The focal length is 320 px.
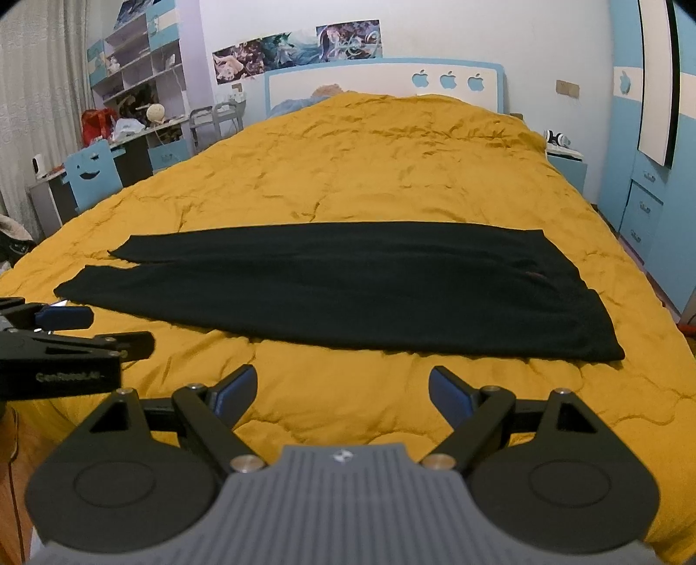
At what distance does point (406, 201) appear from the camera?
68.4 centimetres

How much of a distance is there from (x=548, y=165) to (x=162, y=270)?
1.212 m

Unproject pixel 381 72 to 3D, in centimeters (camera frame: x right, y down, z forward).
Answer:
(22.7, -137.5, 169.0)

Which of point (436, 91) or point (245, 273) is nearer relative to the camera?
point (245, 273)

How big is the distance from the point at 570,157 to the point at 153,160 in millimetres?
2825

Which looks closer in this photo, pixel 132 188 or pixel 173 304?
pixel 173 304

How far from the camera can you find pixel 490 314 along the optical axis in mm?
337

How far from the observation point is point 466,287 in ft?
1.246

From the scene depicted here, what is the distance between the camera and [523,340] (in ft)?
0.979

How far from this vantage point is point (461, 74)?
1.554m

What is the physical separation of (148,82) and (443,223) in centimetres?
284.9

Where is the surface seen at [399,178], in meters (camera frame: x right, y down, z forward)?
(0.144, -0.304, 0.827)

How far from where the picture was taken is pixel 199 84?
6.225 ft

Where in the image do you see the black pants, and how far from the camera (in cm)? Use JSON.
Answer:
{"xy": [348, 287], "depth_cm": 40.2}

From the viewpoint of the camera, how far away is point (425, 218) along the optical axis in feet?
1.997

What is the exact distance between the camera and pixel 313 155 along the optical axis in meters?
1.146

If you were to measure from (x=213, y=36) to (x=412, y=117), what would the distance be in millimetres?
1775

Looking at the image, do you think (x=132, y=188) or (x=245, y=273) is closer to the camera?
(x=245, y=273)
